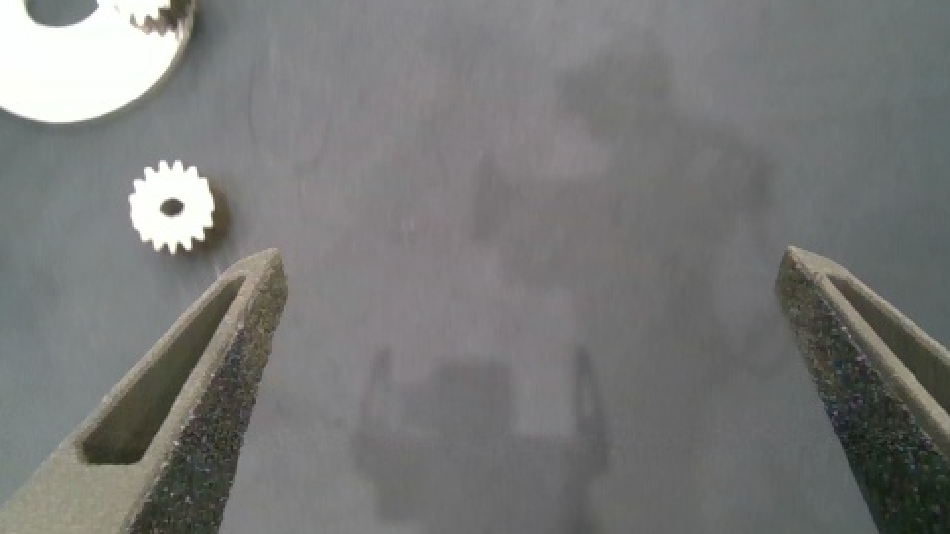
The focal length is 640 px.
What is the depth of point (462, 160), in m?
0.35
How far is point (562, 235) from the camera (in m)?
0.35
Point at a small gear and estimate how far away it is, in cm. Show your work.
Pixel: (172, 200)
Edge pixels: (158, 166), (185, 248)
Size in pixels = sqrt((185 - 158)**2 + (248 - 166)**2) = 86 px
Physical size ~ 4.5 cm
Depth = focal length * physical size / size in pixels = 640 * 4.5 / 86 = 33.5 cm
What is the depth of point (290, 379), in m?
0.34
